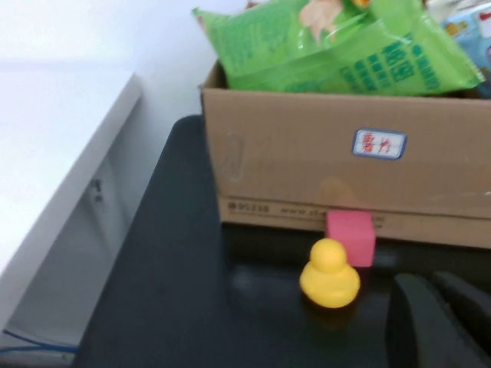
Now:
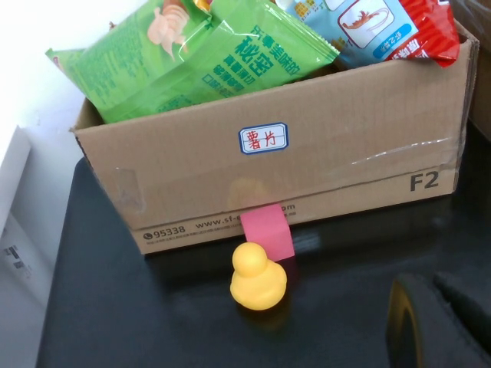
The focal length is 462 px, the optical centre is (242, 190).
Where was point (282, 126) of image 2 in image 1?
[402, 136]
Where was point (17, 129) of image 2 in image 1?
[133, 76]
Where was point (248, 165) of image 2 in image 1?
[353, 165]
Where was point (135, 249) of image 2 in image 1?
[216, 214]
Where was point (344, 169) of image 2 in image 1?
[448, 198]
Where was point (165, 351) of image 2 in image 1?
[225, 316]
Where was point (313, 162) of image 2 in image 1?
[418, 182]
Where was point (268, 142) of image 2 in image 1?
[381, 149]
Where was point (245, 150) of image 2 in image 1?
[355, 151]
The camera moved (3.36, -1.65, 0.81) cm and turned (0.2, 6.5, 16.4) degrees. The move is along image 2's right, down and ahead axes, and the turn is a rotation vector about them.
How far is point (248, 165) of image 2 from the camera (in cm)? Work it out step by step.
Match in image 1: (353, 165)
Lens distortion: small
Without the rotation = (353, 165) rotated by (-0.2, -6.5, -16.4) degrees = (288, 145)
Parallax in x = 288 − 248 = 40 px
Pixels from centre = 288 − 242 = 46 px
Depth = (focal length × move right − pixels from centre × move ahead) ÷ parallax = (462 × 3.36 − 46 × 0.81) ÷ 40 = (1552.32 − 37.26) ÷ 40 = 1515.06 ÷ 40 = 37.9 cm
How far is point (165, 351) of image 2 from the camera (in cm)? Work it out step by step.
Match in image 1: (225, 316)
Lens distortion: small
Without the rotation = (225, 316) rotated by (-0.2, -6.5, -16.4) degrees = (210, 326)
Parallax in x = 210 − 165 = 45 px
Pixels from centre = 210 − 242 = -32 px
Depth = (focal length × move right − pixels from centre × move ahead) ÷ parallax = (462 × 3.36 − (-32) × 0.81) ÷ 45 = (1552.32 − (-25.92)) ÷ 45 = 1578.24 ÷ 45 = 35.1 cm
